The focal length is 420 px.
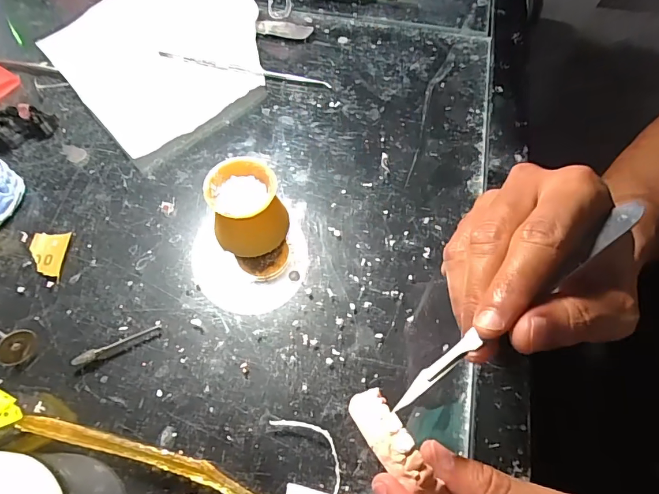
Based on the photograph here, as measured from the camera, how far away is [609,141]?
149.6 centimetres

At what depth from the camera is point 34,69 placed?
0.37 m

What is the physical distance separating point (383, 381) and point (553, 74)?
1742mm

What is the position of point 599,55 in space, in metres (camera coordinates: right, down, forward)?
(1.002, -0.709, 1.565)

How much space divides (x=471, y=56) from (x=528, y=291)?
0.939 ft

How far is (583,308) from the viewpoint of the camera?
0.17 metres

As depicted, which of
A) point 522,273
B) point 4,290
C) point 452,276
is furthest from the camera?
point 4,290

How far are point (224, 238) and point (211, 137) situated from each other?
0.10 m

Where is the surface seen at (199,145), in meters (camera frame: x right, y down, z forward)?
(-0.102, -0.080, 0.332)

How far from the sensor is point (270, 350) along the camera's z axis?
257 mm

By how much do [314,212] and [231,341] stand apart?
0.11 meters

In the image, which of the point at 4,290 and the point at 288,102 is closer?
the point at 4,290

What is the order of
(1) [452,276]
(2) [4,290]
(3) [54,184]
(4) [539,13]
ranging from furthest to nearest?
1. (4) [539,13]
2. (3) [54,184]
3. (2) [4,290]
4. (1) [452,276]

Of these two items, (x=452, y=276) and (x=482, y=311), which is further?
(x=452, y=276)

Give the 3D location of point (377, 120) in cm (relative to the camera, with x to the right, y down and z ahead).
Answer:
(3.9, -10.2, 34.3)

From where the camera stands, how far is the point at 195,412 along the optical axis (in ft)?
0.79

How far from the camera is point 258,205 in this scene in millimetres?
258

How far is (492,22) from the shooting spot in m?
0.40

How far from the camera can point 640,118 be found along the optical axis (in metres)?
1.48

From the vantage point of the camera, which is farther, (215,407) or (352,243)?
(352,243)

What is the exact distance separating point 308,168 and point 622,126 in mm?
1618

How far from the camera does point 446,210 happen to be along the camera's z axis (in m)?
0.30
